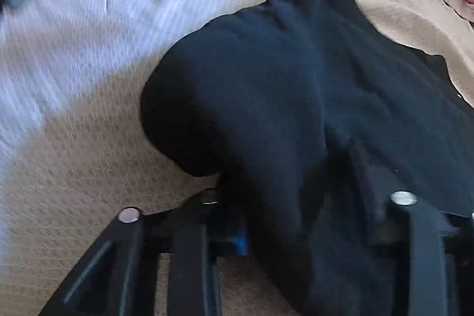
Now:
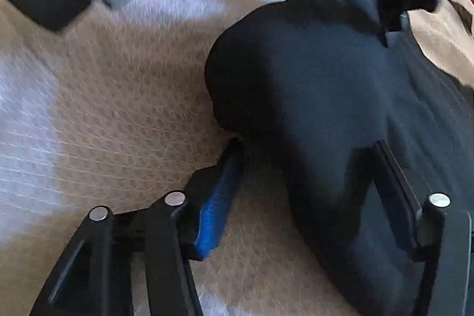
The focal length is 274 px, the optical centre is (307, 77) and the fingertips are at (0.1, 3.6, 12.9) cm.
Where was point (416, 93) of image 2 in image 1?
[364, 86]
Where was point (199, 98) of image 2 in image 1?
[131, 142]
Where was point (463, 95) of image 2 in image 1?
[431, 68]
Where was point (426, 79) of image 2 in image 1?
[379, 65]
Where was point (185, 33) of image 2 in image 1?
[112, 81]
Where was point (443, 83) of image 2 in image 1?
[403, 63]
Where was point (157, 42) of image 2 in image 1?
[88, 96]
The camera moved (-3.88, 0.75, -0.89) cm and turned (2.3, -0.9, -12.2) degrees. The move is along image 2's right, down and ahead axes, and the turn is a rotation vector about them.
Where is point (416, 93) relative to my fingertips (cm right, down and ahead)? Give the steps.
Same point in image 1: (364, 86)
Lens distortion: too large to triangulate
Depth by eye ≈ 16.8 cm
Right of the camera ≈ 7.1 cm
Down from the camera ≈ 1.0 cm
Offset = (right, down, depth) - fingertips = (7.1, 1.0, 16.8) - (0.1, 3.6, 12.9) = (7.0, -2.6, 3.9) cm
Between the fingers? no
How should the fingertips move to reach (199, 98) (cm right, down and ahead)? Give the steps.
Same point in image 1: (131, 142)
Lens distortion: too large to triangulate
Depth by eye ≈ 11.8 cm
Right of the camera ≈ -4.9 cm
Down from the camera ≈ 1.0 cm
Offset = (right, down, depth) - fingertips = (-4.9, 1.0, 11.8) - (0.1, 3.6, 12.9) = (-5.0, -2.6, -1.1) cm
Between the fingers? no
